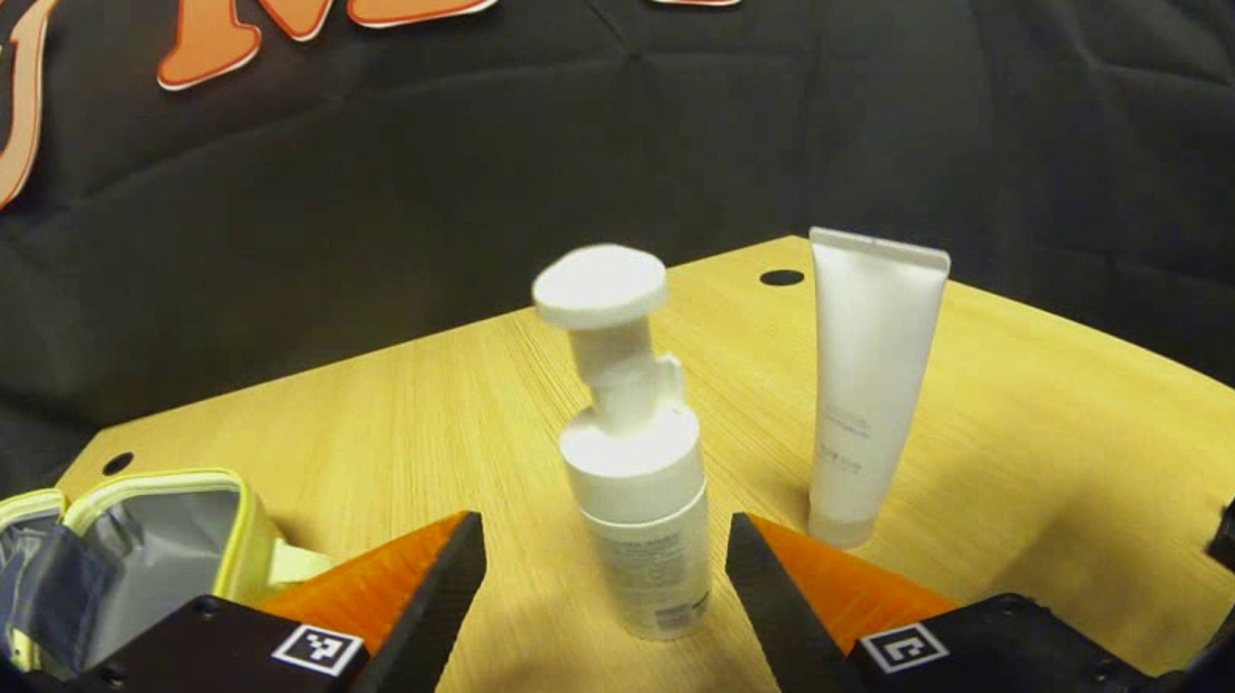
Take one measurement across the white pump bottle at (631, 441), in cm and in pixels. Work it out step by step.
Real size ≈ 3.9 cm
Opposite edges: (563, 454), (698, 429)
Size in pixels = √((698 - 563)² + (454 - 429)²) = 137 px
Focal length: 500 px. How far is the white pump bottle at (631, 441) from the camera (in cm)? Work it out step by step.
Distance = focal length · real size / size in pixels = 500 · 3.9 / 137 = 14.2 cm
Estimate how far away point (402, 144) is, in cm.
48.1
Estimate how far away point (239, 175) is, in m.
0.418
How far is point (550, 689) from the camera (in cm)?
16.9
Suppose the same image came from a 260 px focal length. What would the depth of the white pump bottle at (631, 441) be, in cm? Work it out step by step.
Distance = focal length · real size / size in pixels = 260 · 3.9 / 137 = 7.4 cm
